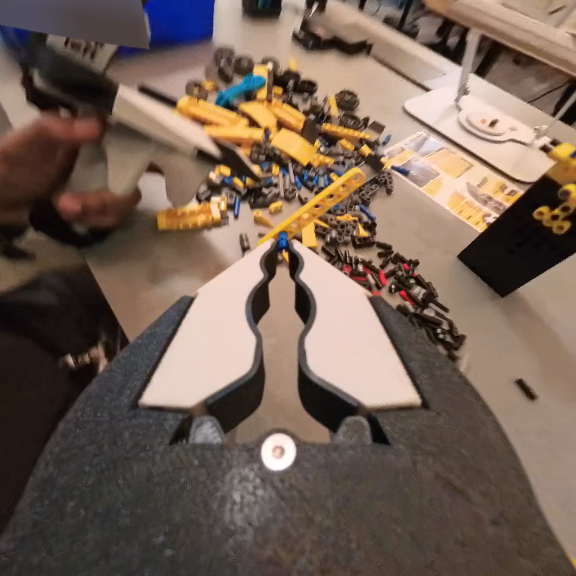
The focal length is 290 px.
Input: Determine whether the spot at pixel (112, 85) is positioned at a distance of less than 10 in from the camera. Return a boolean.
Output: true
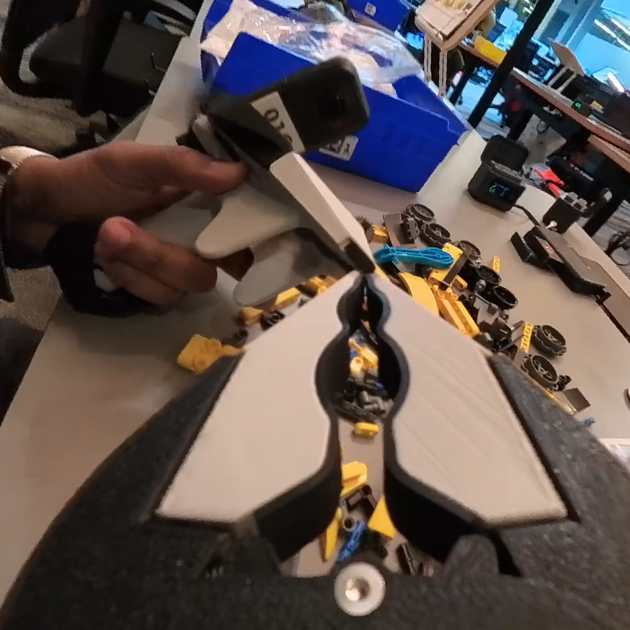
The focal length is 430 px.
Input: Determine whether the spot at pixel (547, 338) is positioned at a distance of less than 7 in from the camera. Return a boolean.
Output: false
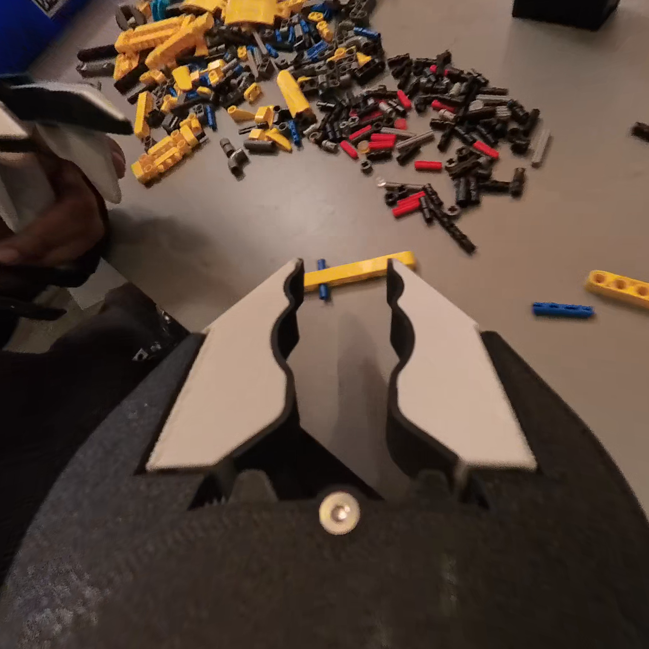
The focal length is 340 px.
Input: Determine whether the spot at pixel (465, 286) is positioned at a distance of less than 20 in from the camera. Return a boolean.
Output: true
